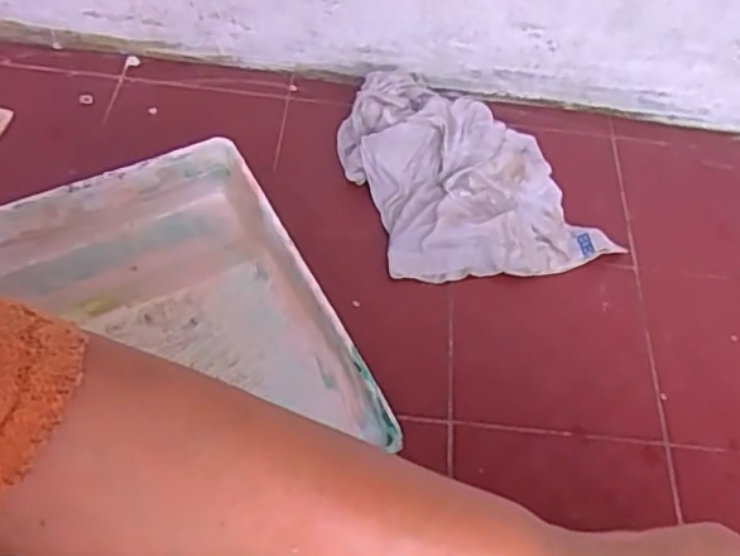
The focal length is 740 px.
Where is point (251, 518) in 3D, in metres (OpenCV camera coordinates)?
(-0.041, 0.083, 0.256)

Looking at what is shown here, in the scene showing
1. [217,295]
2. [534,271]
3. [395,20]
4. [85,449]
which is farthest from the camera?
[395,20]

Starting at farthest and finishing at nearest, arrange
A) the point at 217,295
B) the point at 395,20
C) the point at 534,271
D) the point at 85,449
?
the point at 395,20, the point at 534,271, the point at 217,295, the point at 85,449

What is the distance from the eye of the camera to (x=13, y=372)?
0.799ft

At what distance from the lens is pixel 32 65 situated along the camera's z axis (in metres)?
0.841

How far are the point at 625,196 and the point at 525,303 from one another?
19.2cm

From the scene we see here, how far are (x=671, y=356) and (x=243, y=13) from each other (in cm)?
58.5

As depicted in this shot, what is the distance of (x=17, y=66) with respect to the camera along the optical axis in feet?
2.743

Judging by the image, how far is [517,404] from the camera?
0.698 meters

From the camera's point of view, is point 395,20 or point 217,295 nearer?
point 217,295

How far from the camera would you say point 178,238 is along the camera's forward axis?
2.416 ft

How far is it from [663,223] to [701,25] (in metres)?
0.229

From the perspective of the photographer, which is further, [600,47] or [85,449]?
[600,47]

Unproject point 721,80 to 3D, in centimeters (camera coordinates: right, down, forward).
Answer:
(42.3, -23.8, 89.1)

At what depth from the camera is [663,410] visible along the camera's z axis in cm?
70.1

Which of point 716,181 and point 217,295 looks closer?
point 217,295

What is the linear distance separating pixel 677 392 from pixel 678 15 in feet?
1.374

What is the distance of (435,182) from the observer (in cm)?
81.1

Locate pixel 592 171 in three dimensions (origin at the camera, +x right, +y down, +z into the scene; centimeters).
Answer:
(25.4, -12.2, 84.6)

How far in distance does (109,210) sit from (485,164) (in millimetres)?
396

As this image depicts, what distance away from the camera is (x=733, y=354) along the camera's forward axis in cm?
73.7

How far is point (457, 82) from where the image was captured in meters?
0.899

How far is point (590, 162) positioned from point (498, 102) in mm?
142
